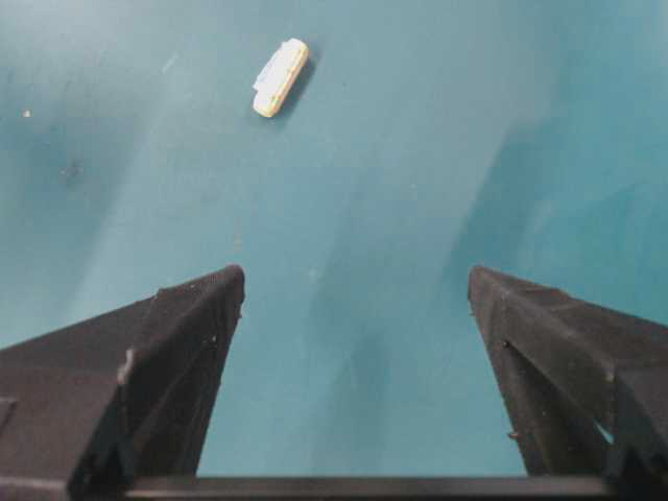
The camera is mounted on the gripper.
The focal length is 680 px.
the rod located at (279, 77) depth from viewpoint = 20 cm
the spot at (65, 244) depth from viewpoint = 19 cm
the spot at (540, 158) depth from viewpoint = 21 cm
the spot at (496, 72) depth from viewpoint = 21 cm
